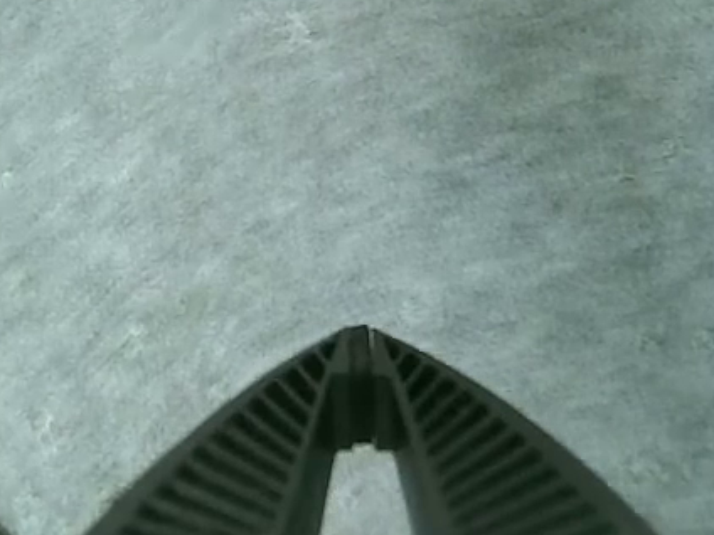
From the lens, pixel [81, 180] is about 279 millimetres away.
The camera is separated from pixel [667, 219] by 235 millimetres.
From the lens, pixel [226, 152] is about 268 millimetres away.
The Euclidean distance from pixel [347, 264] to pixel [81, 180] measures 102 millimetres.
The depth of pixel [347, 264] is 257 millimetres.
